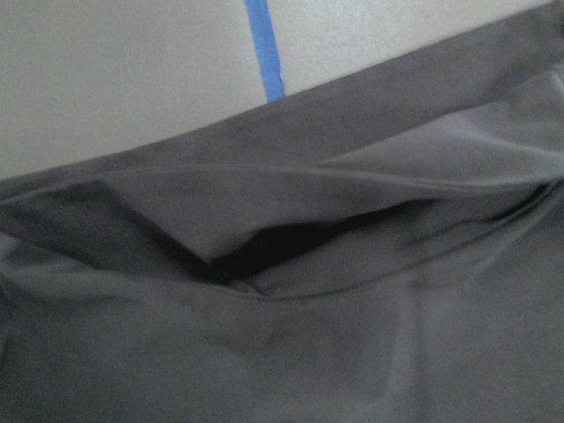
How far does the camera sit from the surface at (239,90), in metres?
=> roughly 0.186 metres
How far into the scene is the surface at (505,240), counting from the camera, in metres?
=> roughly 0.189 metres
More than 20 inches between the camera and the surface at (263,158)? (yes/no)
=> no
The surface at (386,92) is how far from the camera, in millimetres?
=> roughly 189 millimetres
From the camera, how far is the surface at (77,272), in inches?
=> roughly 6.9 inches
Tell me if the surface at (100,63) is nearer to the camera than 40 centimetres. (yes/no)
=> yes
